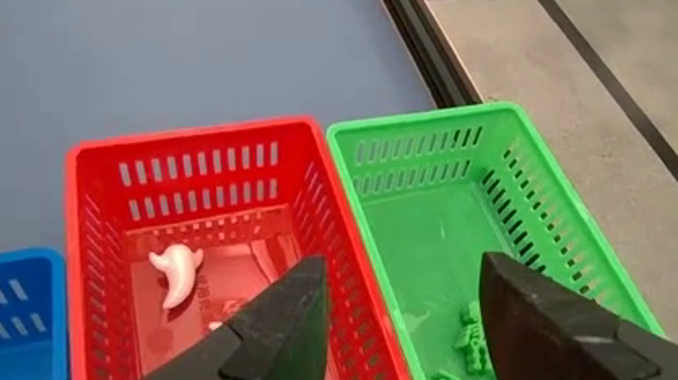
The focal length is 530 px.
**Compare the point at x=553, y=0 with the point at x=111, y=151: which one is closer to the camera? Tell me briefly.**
That would be the point at x=111, y=151.

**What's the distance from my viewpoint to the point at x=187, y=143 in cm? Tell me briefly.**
25 cm or so.

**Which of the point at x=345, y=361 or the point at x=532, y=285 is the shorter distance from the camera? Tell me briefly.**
The point at x=532, y=285 is closer.

